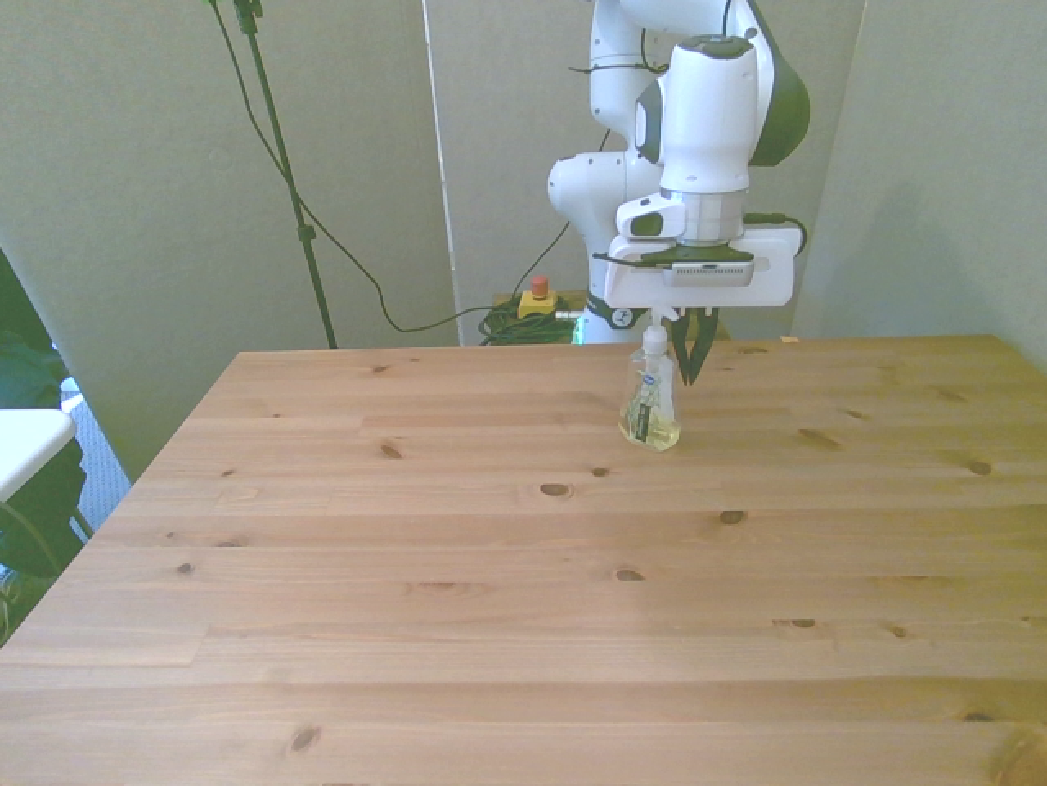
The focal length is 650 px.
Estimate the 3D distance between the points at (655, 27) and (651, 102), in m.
0.215
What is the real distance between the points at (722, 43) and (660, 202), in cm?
14.6
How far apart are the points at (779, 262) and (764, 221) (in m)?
0.044
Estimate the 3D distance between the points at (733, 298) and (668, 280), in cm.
7.2
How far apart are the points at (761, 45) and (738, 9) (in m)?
0.057
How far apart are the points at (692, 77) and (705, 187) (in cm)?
9.5
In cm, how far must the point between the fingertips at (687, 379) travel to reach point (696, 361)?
3.1
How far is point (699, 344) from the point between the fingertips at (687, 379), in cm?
5.0
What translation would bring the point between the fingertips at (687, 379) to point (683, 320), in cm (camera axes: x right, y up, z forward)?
-1.7, 6.3, -4.5
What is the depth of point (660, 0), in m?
0.752
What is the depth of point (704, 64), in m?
0.568
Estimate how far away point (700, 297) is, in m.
0.684
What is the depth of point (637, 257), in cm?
67.0
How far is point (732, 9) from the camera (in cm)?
72.4
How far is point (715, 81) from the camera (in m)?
0.568
